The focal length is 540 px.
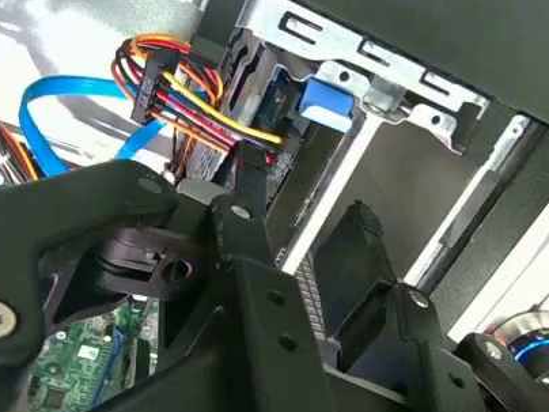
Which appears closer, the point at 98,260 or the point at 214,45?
the point at 98,260

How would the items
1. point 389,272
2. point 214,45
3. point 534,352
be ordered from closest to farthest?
1. point 389,272
2. point 214,45
3. point 534,352

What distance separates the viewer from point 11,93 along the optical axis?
1.031ft

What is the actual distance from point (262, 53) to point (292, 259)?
0.249ft

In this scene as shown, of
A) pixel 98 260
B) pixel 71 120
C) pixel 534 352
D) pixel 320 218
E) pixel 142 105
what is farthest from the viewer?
pixel 534 352

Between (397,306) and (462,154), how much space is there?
0.083 metres

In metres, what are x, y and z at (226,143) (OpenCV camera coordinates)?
(-0.016, -0.021, 0.180)

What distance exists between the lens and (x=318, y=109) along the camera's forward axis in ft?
0.567

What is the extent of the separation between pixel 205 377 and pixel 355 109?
13.3 cm

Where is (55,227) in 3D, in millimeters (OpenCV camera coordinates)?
(-34, 3, 83)

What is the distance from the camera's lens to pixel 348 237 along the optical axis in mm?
145

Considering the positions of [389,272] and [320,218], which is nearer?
[389,272]

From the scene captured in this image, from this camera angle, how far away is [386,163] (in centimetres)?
29.1

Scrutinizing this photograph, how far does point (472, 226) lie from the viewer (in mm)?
191

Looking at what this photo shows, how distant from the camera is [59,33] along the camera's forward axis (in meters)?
0.302

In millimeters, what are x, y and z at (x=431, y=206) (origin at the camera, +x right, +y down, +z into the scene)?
(68, 0, 234)

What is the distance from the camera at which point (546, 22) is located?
0.520 feet

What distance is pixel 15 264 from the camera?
72mm

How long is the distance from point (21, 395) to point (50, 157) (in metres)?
0.111

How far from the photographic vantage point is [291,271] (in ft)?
0.683

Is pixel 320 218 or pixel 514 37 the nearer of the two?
pixel 514 37

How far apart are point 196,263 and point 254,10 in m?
0.076

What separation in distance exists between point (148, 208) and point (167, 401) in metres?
0.043
